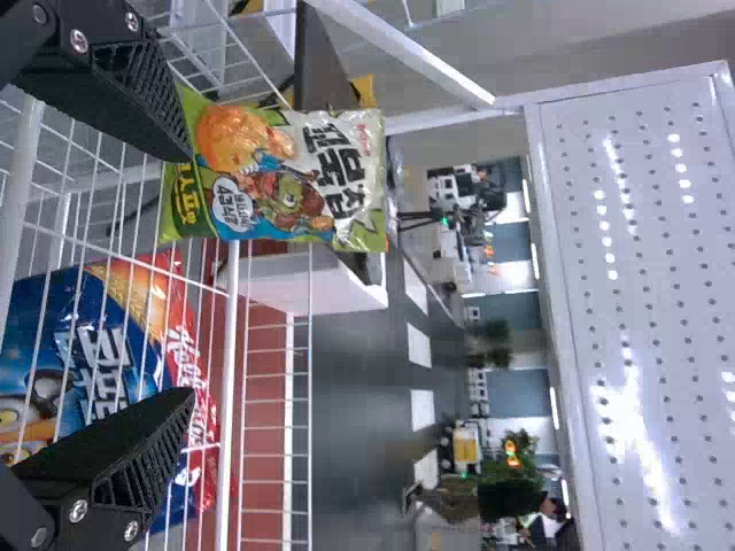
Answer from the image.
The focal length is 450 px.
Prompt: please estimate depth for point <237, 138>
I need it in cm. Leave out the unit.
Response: 42.5

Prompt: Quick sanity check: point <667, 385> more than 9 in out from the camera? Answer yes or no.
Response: yes

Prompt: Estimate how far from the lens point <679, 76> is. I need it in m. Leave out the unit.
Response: 0.455

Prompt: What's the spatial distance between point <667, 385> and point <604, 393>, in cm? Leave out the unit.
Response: 5.1

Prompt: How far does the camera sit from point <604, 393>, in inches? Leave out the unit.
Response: 15.4

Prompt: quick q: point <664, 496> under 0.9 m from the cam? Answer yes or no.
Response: yes

